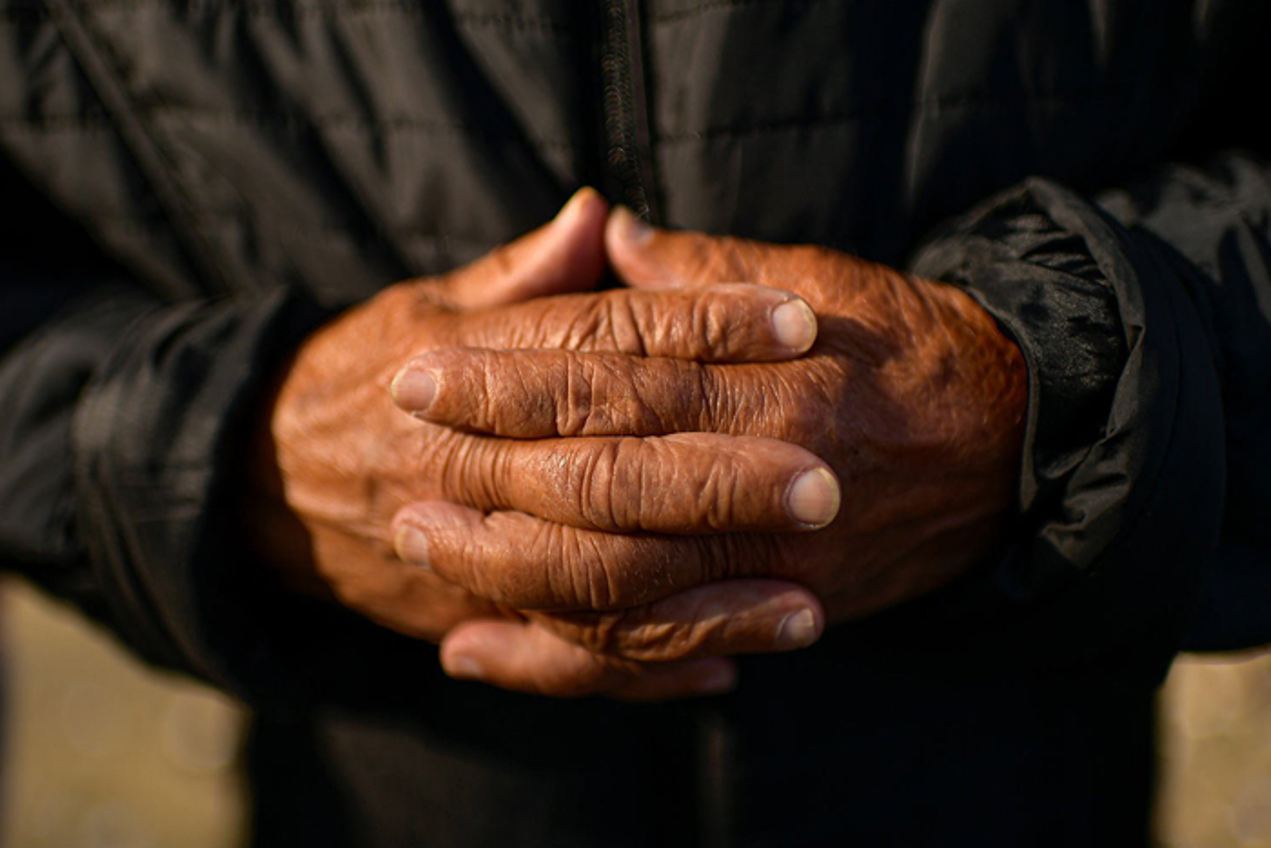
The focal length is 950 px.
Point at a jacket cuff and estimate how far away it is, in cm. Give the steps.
Location: (1090, 434)
Opposite edges: (1068, 191), (1112, 656)
Apparent size = √((1112 - 1068)² + (656 - 191)²) = 467 px
Physical size ≈ 11.0 cm
Distance from the camera = focal length × physical size / apparent size = 950 × 11.0 / 467 = 22.4 cm
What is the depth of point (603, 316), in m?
0.235
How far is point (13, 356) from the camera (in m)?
0.282
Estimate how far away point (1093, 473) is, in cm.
22.1
